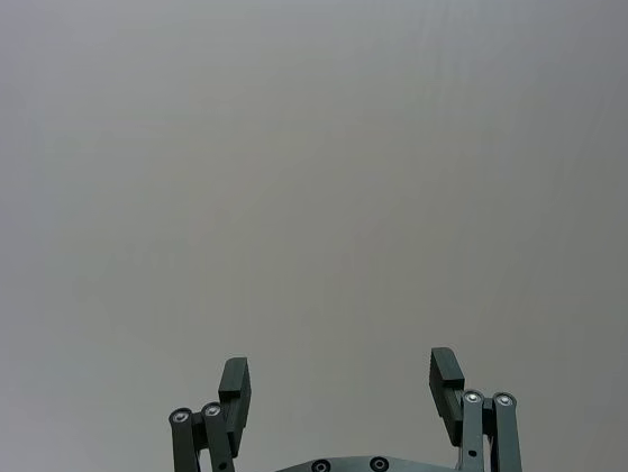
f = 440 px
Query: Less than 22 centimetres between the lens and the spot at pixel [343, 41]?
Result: no
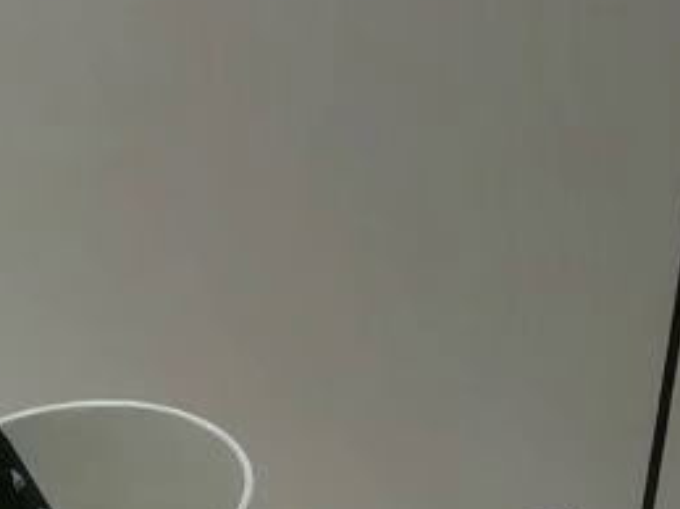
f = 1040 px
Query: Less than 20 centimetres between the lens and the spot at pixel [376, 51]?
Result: no
